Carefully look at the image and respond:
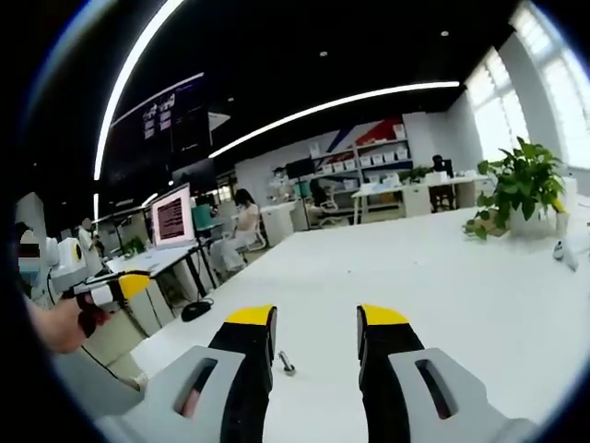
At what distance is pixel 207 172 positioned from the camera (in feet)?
6.188

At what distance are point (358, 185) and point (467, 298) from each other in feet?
18.380

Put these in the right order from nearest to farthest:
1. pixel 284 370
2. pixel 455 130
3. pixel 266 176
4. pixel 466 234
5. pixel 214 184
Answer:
pixel 284 370
pixel 466 234
pixel 214 184
pixel 455 130
pixel 266 176

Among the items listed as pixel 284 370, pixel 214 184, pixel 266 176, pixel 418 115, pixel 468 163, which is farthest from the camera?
pixel 266 176

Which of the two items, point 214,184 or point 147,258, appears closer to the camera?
point 147,258

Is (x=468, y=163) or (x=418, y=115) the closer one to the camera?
(x=468, y=163)

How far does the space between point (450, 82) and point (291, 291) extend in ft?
15.511

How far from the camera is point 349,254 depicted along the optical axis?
769mm

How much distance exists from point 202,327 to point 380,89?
4307 millimetres

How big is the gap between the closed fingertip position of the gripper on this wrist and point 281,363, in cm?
27.7

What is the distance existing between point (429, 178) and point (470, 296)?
300.8 cm

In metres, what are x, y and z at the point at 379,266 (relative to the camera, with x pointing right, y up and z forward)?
(0.224, -0.151, 0.605)

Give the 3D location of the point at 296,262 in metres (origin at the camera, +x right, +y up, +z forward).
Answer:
(-0.064, -0.177, 0.806)

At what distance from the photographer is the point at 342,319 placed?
0.392m

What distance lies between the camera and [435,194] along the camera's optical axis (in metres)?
3.294

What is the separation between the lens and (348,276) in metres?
0.590

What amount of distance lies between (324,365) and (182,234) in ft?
2.368

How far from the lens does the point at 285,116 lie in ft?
13.686

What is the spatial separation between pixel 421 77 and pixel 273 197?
5519mm

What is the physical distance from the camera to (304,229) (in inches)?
176.22

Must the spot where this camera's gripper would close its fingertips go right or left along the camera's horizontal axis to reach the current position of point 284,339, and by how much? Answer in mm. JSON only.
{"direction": "left", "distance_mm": 70}

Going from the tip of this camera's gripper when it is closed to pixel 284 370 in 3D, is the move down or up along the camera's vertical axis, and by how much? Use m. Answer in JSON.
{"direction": "down", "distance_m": 0.212}

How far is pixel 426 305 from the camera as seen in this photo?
1.153 feet

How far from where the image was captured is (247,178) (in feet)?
20.809

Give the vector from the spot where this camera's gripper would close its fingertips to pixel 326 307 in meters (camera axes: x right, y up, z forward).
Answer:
(0.027, -0.163, 0.325)

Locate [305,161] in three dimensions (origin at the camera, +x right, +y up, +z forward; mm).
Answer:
(-136, 1353, 4351)

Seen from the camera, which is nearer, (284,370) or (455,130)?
(284,370)
